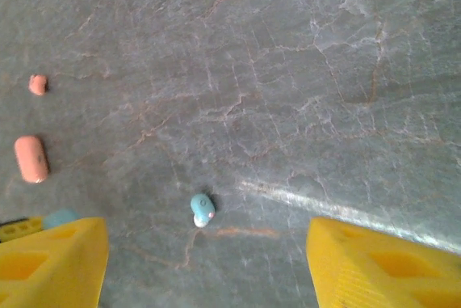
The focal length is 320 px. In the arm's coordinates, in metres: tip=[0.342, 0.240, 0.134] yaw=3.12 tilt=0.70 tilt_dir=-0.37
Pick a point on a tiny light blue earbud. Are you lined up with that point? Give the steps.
Tiny light blue earbud: at (202, 209)
Where the gripper would land if lowered vertically: (330, 138)
Gap right in the image: about -0.084 m
Gap up in the image: about -0.069 m
Image right, in the arm's axes = (cos(yaw), sin(yaw)) = (cos(3.12), sin(3.12)) = (-1.000, 0.022)
Image up, in the arm's axes = (-sin(yaw), cos(yaw)) = (-0.022, -1.000)
Move = gap right * image right + gap up * image up = -0.084 * (-1.000, 0.022) + (-0.069) * (-0.022, -1.000) = (0.086, 0.067) m
Target = tip + move = (0.342, 0.240) + (0.086, 0.067) = (0.428, 0.307) m
Distance to move = sqrt(0.086^2 + 0.067^2) = 0.109 m
Lined up (within 0.02 m)? 0.109 >= 0.02, so no
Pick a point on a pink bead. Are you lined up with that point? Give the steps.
Pink bead: at (38, 84)
Where the gripper would land if lowered vertically: (330, 138)
Gap right in the image: about -0.313 m
Gap up in the image: about 0.005 m
Image right, in the arm's axes = (cos(yaw), sin(yaw)) = (cos(3.12), sin(3.12)) = (-1.000, 0.022)
Image up, in the arm's axes = (-sin(yaw), cos(yaw)) = (-0.022, -1.000)
Move = gap right * image right + gap up * image up = -0.313 * (-1.000, 0.022) + 0.005 * (-0.022, -1.000) = (0.313, -0.012) m
Target = tip + move = (0.342, 0.240) + (0.313, -0.012) = (0.655, 0.228) m
Distance to move = sqrt(0.313^2 + (-0.012)^2) = 0.313 m
Lined up (within 0.02 m)? 0.313 >= 0.02, so no
